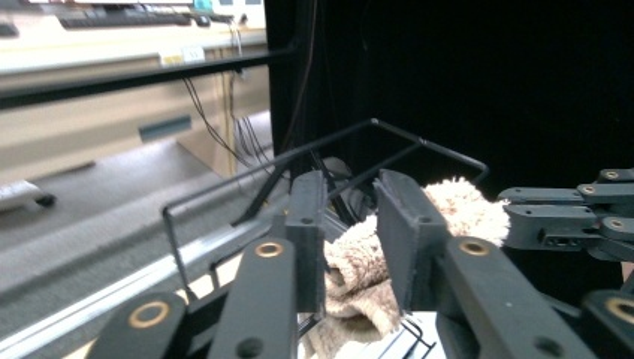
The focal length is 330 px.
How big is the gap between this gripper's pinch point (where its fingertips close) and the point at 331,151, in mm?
1531

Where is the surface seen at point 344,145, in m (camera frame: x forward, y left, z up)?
(1.558, -0.129, 0.163)

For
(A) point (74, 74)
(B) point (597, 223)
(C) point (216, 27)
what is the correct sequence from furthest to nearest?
(C) point (216, 27) > (A) point (74, 74) > (B) point (597, 223)

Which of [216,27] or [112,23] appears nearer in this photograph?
[112,23]

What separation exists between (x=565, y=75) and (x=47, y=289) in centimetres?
171.0

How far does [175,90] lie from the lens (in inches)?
50.71

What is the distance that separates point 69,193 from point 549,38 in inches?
76.40

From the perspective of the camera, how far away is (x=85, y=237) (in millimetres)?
1313

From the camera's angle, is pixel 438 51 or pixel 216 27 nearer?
pixel 438 51

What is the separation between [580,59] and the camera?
30.73 inches

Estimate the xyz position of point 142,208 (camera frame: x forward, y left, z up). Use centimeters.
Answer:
(147.4, 79.8, -13.2)

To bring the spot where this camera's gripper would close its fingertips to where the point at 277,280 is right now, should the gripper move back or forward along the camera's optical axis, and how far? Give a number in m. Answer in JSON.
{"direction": "back", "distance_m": 0.055}

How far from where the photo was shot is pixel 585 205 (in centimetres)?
16.4

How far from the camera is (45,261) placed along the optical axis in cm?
120.1

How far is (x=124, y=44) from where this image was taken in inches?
41.97

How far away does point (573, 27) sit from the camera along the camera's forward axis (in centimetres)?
77.2

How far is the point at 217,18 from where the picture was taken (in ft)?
4.678

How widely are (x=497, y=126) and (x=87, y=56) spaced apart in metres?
1.280

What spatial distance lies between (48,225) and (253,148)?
957 millimetres

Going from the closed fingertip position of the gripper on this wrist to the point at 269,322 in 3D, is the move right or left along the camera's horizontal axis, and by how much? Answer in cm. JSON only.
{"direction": "left", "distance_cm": 1.7}

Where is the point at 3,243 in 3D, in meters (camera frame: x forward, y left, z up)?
(1.259, 1.225, -0.247)

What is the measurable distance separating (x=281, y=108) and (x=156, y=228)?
0.740 m

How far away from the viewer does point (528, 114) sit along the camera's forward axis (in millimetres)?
901

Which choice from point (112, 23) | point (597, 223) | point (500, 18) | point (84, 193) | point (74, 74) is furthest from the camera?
point (84, 193)

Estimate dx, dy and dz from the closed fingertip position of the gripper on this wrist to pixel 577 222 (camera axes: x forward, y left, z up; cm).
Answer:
(3.5, -11.1, -1.2)

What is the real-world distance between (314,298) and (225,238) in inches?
53.63
